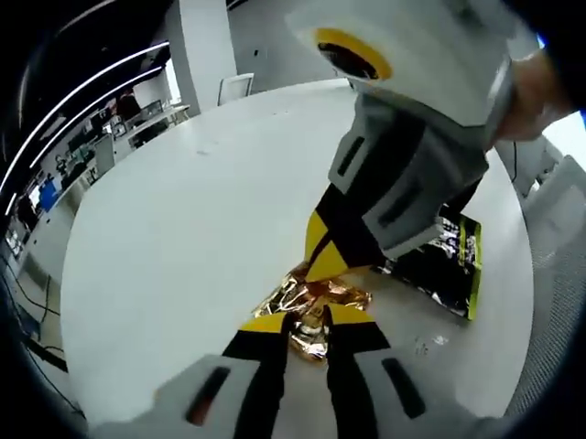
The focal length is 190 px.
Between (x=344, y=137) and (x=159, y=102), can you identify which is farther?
(x=159, y=102)

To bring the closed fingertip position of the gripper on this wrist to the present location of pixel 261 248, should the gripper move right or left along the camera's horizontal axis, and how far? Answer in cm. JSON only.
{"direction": "left", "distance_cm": 2.9}

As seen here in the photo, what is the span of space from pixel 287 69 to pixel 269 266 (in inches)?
123.80

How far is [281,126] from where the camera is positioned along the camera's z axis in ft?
1.30

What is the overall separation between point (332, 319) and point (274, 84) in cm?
340.3

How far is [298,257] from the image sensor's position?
0.522 ft

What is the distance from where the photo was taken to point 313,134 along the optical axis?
34.3cm

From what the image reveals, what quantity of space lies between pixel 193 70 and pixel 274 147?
262.3 cm

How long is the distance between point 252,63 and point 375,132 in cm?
362.7

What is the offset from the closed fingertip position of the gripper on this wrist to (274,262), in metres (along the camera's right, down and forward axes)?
(-0.016, -0.013, 0.033)

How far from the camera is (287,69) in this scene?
2287 mm

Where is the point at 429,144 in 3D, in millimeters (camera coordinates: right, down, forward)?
(55, -31, 62)

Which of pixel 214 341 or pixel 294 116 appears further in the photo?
pixel 294 116

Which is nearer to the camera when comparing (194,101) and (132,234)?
(132,234)

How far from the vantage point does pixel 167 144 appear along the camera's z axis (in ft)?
1.59

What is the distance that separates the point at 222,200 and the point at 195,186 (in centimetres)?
7.9

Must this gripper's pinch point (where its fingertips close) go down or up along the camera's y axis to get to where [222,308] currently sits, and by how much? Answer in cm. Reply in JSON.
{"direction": "down", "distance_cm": 2.0}

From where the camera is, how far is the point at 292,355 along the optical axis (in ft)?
0.34

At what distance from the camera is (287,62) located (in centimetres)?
220.4

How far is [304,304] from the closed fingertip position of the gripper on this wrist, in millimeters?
13

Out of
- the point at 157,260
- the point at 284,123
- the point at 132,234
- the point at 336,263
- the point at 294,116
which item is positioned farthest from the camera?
the point at 294,116

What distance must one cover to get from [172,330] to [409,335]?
183 millimetres

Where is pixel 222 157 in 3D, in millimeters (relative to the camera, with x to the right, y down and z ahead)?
(-135, -110, 319)

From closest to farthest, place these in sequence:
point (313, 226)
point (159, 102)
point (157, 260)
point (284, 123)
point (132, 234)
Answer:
point (313, 226), point (157, 260), point (132, 234), point (284, 123), point (159, 102)

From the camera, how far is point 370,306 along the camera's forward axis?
120 mm

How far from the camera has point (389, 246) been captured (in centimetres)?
8.1

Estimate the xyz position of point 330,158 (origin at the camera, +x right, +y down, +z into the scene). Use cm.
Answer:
(4.8, -8.7, 27.0)
